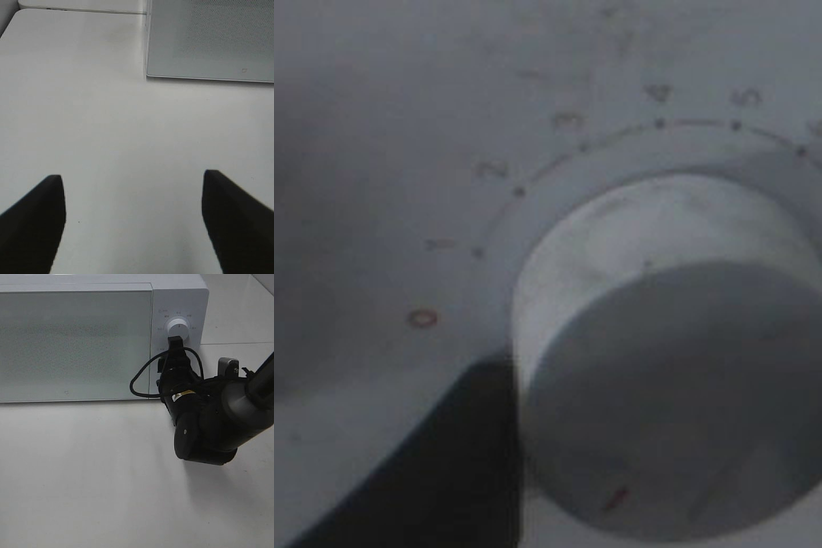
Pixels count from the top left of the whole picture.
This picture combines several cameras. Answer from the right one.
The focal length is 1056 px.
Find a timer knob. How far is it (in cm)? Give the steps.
Position in the image: (685, 320)
Edge pixels: (672, 176), (706, 538)
Span in the image = sqrt((706 - 672)^2 + (538 - 176)^2) = 364 px
Real span ≈ 3.8 cm
Distance from the camera = focal length * real span / span in the image = 1056 * 3.8 / 364 = 11.0 cm
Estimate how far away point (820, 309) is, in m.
0.104
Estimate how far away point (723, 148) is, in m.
0.113
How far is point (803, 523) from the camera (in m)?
0.138
